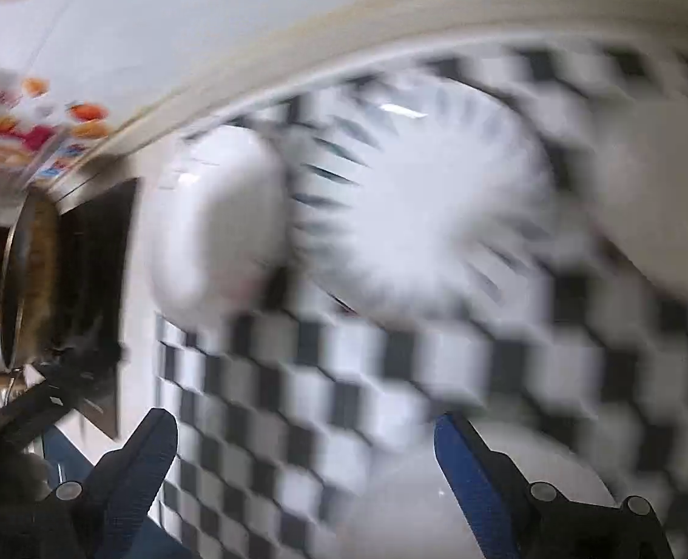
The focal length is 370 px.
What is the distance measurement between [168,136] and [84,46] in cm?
19.8

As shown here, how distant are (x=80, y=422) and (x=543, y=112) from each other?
2.533 feet

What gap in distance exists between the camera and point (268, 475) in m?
0.292

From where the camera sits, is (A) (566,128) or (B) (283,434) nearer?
(A) (566,128)

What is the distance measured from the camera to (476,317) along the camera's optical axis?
0.229 m

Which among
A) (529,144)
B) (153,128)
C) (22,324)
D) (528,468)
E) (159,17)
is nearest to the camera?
(528,468)

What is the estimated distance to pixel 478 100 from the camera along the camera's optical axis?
0.244 metres

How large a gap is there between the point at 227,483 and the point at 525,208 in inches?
13.71

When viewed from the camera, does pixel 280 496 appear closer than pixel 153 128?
Yes

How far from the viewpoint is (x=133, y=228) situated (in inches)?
18.19

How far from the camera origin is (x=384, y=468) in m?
0.242

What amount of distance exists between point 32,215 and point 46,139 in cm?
18.9

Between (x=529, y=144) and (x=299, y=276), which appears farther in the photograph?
(x=299, y=276)

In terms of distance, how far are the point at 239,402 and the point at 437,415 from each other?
18.2 cm

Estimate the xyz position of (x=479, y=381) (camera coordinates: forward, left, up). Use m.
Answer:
(0.221, -0.087, -0.062)

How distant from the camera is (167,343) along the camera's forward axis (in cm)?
38.7

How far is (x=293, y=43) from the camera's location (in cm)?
29.9

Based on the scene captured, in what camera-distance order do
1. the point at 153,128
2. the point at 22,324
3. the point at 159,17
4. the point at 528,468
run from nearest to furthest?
the point at 528,468
the point at 159,17
the point at 22,324
the point at 153,128

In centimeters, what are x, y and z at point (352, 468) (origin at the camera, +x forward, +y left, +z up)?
(25.5, -0.8, -14.0)

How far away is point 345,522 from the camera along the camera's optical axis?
249 millimetres

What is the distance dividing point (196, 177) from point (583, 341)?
0.404m

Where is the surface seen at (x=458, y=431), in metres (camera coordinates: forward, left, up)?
(0.096, -0.033, -0.042)

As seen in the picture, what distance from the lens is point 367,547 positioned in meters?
0.235
